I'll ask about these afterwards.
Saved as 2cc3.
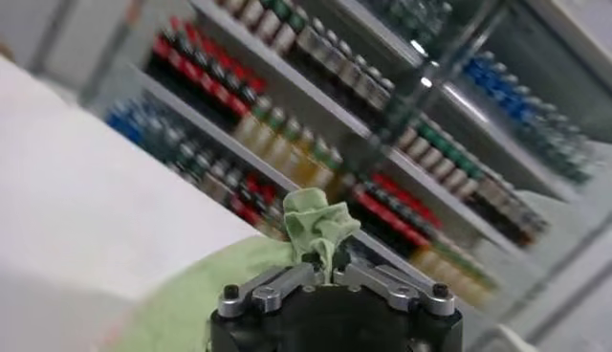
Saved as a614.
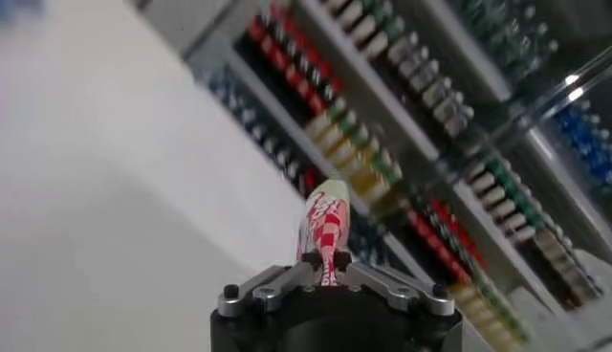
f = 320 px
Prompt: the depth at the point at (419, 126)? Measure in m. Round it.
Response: Around 1.2 m.

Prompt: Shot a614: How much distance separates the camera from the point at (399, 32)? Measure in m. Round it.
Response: Around 1.2 m.

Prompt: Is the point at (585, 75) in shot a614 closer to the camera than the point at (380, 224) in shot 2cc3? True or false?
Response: True.

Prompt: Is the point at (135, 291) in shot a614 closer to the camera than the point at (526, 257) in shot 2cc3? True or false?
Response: True.

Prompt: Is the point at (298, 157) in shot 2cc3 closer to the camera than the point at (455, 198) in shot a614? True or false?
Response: True.

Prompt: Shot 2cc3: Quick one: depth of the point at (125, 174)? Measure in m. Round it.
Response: Around 0.5 m.

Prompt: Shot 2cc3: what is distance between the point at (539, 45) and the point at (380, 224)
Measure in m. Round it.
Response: Around 1.0 m.

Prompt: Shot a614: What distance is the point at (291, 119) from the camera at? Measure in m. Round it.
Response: Around 1.2 m.

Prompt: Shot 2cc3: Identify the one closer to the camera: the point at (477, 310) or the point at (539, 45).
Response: The point at (539, 45).

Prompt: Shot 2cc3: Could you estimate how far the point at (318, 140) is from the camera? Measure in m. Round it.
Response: Around 1.3 m.

